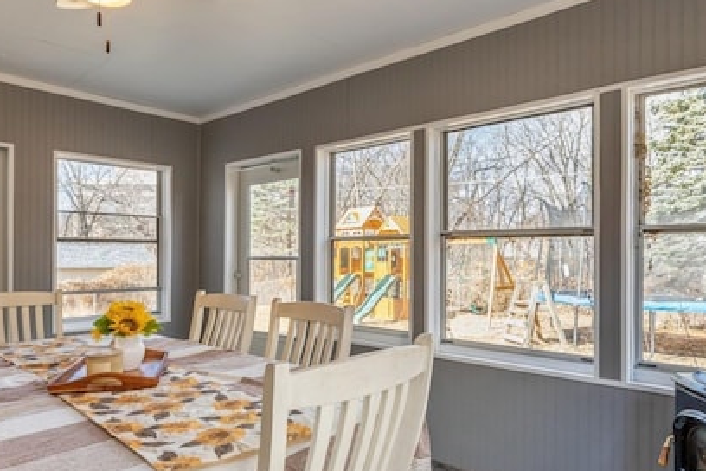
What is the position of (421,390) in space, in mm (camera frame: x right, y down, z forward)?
(158, 362, 1159)

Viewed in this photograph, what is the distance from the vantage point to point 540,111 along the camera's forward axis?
2.82 metres

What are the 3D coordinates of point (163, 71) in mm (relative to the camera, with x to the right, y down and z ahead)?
(-1355, -1155, 3659)

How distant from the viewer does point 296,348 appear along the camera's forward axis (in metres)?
2.27

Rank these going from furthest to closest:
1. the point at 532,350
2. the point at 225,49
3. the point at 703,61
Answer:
1. the point at 225,49
2. the point at 532,350
3. the point at 703,61

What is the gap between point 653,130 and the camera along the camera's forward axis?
2467mm

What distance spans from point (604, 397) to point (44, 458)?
2358 millimetres

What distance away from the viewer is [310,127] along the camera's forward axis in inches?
153

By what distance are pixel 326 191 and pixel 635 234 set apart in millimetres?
2099

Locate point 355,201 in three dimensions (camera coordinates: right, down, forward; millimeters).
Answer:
(14, -234, 3686)

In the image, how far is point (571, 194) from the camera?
2.71m

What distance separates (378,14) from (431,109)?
641 millimetres

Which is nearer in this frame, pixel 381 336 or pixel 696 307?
pixel 696 307

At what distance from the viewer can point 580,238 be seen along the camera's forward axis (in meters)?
2.65

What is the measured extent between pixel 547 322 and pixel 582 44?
4.70 ft

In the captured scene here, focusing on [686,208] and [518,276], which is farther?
[518,276]

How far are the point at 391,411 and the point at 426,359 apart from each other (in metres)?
0.15

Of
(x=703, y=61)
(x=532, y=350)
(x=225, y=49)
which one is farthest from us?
(x=225, y=49)

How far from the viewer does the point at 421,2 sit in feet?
9.02

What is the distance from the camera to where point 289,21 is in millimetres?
2943

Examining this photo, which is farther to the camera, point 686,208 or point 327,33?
point 327,33

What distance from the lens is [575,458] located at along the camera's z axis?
8.14 feet

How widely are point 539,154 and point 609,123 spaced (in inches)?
15.7
